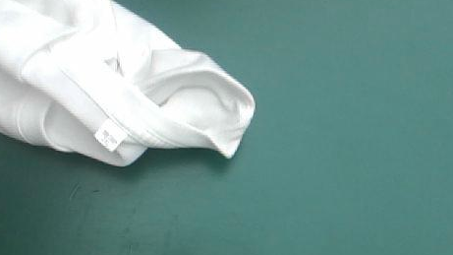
gripper aperture needed for the small white tag located at (110, 134)?
Answer:
1.6 cm
